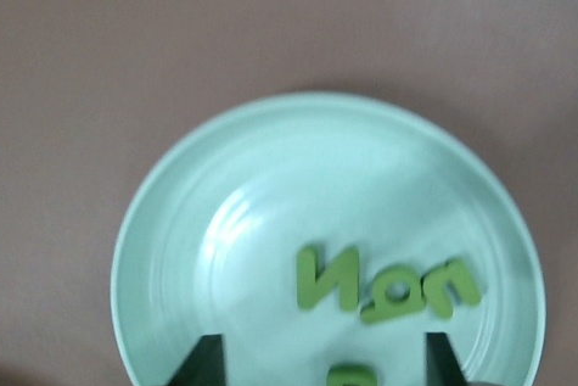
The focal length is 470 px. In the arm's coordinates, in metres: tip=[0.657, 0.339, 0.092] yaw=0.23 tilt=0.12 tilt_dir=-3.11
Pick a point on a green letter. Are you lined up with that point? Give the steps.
Green letter: at (454, 275)
Spot straight below the gripper: (351, 279)
Gap right in the image ≈ 0.052 m
Gap up in the image ≈ 0.002 m
Image right, in the arm's axes = (cos(yaw), sin(yaw)) = (cos(0.23), sin(0.23)) = (0.974, 0.228)
Image up, in the arm's axes = (-sin(yaw), cos(yaw)) = (-0.228, 0.974)
Move = gap right × image right + gap up × image up = 0.052 × (0.974, 0.228) + 0.002 × (-0.228, 0.974) = (0.050, 0.014) m
Goal = tip + move = (0.657, 0.339) + (0.050, 0.014) = (0.707, 0.353) m
Distance to move = √(0.050² + 0.014²) = 0.052 m
Lined up (within 0.02 m)? 0.052 ≥ 0.02, so no
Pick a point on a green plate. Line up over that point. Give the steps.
Green plate: at (332, 172)
Spot straight below the gripper: (351, 279)
Gap right in the image ≈ -0.009 m
Gap up in the image ≈ 0.054 m
Image right, in the arm's axes = (cos(yaw), sin(yaw)) = (cos(0.23), sin(0.23)) = (0.974, 0.228)
Image up, in the arm's axes = (-sin(yaw), cos(yaw)) = (-0.228, 0.974)
Move = gap right × image right + gap up × image up = -0.009 × (0.974, 0.228) + 0.054 × (-0.228, 0.974) = (-0.021, 0.051) m
Goal = tip + move = (0.657, 0.339) + (-0.021, 0.051) = (0.636, 0.390) m
Distance to move = √((-0.021)² + 0.051²) = 0.055 m
Lined up before the move (within 0.02 m)? 0.055 ≥ 0.02, so no
